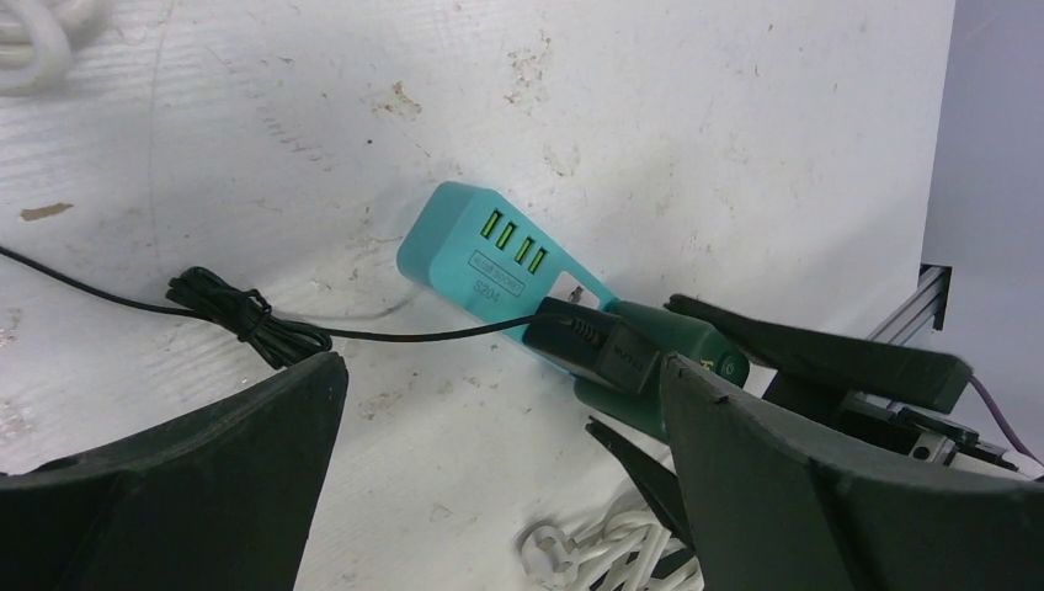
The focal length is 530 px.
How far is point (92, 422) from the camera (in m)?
0.18
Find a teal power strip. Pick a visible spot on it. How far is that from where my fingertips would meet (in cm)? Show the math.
Where the fingertips would meet: at (500, 363), depth ~ 14.9 cm
Teal power strip: at (480, 255), depth ~ 22.3 cm
Forward = object depth - fingertip depth = 22.3 - 14.9 = 7.4 cm
Right of the fingertips ~ -1.1 cm
Down from the fingertips ~ -3.6 cm
Straight-line distance = sqrt(forward**2 + right**2 + down**2) = sqrt(7.4**2 + (-1.1)**2 + (-3.6)**2) = 8.3 cm
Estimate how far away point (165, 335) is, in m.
0.19
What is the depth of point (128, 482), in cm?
6.7
